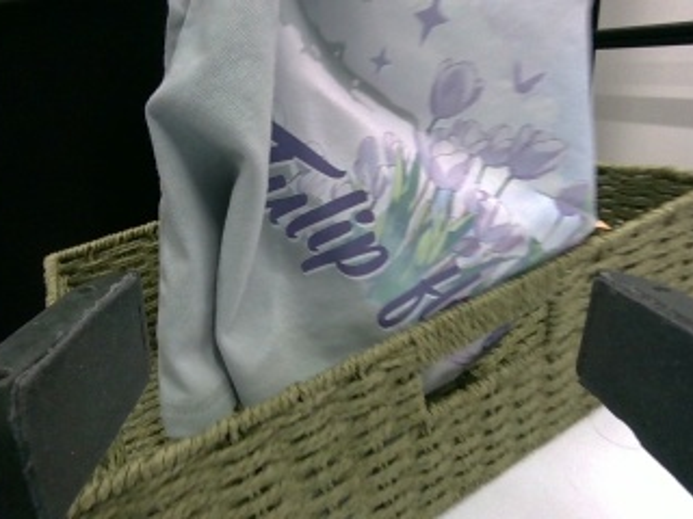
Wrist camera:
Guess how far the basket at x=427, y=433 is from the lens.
22.1 cm
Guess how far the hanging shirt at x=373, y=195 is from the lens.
17.9 cm
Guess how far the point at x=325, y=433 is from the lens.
18.9 cm
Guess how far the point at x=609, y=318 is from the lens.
8.9 cm
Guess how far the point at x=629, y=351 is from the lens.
8.5 cm
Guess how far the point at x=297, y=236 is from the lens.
17.7 cm
